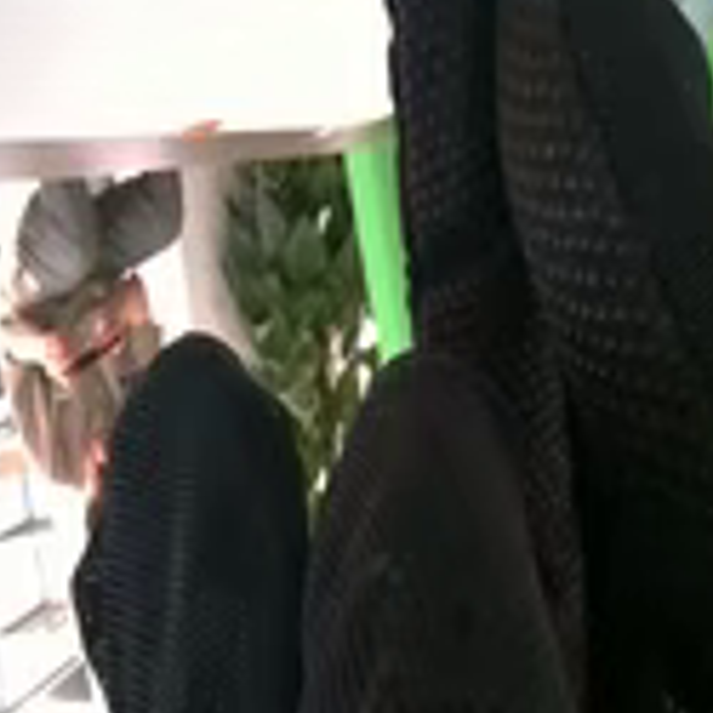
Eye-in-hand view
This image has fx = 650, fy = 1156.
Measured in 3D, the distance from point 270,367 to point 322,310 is 0.32 m.
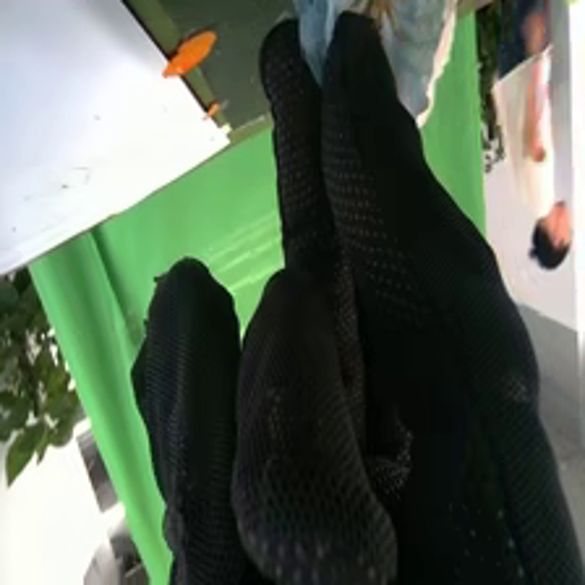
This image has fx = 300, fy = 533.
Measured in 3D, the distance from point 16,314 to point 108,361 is 1.68 m.
